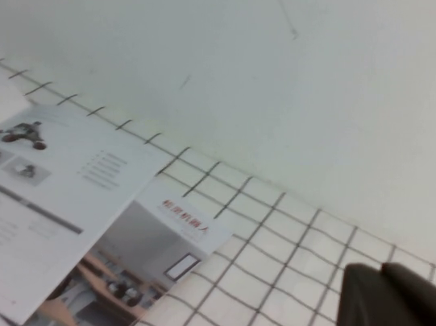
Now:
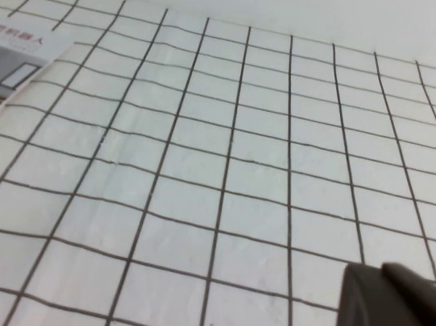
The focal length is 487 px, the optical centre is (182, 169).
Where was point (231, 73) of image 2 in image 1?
hidden
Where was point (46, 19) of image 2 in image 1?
[214, 203]
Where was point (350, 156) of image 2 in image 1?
out of view
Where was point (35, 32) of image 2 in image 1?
[204, 220]
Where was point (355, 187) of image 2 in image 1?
out of view
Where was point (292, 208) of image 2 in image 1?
out of view
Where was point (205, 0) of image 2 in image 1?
[356, 212]
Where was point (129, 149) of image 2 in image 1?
out of view
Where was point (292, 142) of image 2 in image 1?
out of view
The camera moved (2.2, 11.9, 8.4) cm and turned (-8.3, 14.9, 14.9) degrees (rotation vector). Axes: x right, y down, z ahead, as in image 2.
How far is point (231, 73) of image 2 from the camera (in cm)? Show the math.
Same point in image 1: hidden, so can't triangulate
Depth by eye ≈ 48.1 cm
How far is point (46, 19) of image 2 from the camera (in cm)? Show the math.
Same point in image 1: (214, 203)
Lens distortion: small
With the camera's turn undone = (214, 203) rotated by (8.3, -14.9, -14.9) degrees = (86, 140)
Shift in y = 140 − 19 = 121 px
Pixels from centre = 140 − 169 = -29 px
Depth = (focal length × move down − pixels from centre × move ahead) / shift = (487 × 11.9 − (-29) × 8.4) / 121 = (5795.3 − (-243.6)) / 121 = 6038.9 / 121 = 49.9 cm
